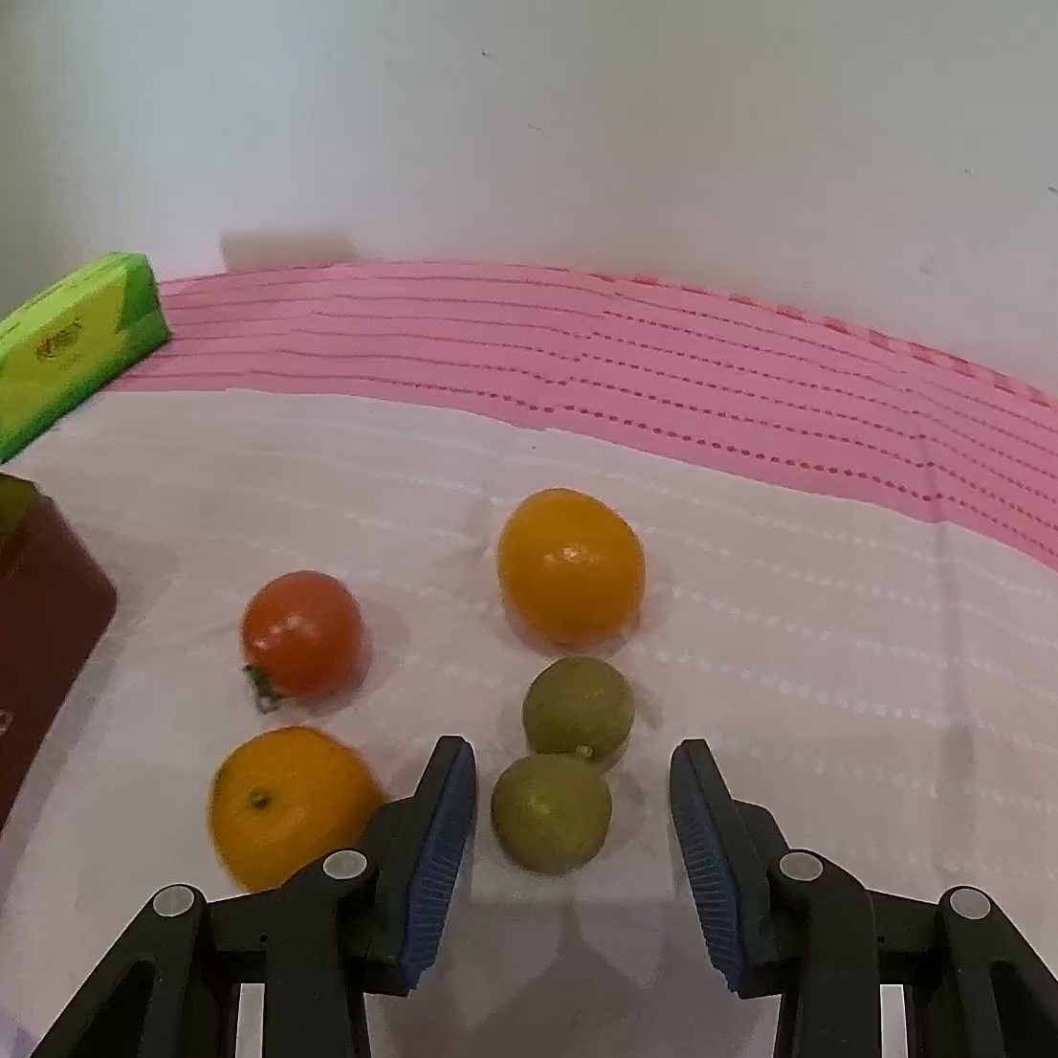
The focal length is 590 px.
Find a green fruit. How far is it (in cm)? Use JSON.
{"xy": [553, 804], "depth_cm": 10.3}
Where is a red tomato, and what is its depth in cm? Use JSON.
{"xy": [303, 628], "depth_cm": 12.3}
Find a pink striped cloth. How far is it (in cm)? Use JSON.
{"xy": [738, 385], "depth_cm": 22.2}
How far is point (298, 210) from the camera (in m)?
0.289
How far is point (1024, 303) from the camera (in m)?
0.215
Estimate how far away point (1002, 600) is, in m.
0.158
